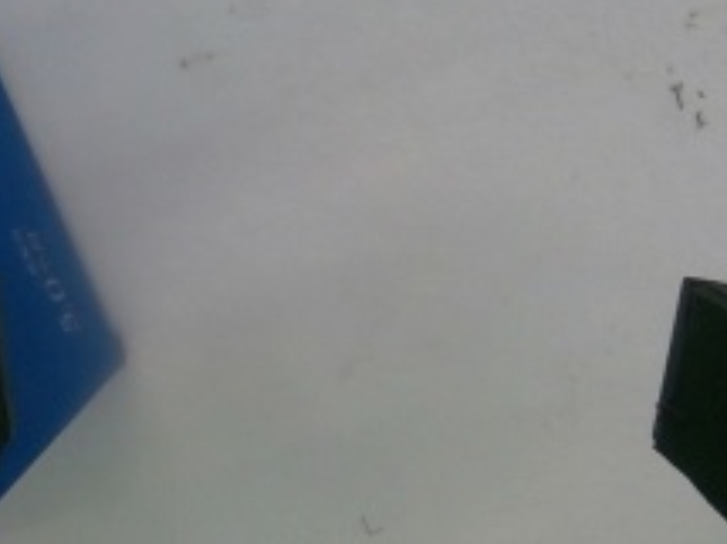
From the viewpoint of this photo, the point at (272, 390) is 238 millimeters away.
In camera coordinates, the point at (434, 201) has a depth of 228 millimeters.
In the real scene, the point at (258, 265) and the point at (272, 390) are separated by 42 millimeters, point to point.
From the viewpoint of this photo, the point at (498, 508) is 249 millimeters away.
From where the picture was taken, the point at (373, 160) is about 224 millimeters away.
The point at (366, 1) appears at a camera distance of 215 millimeters.
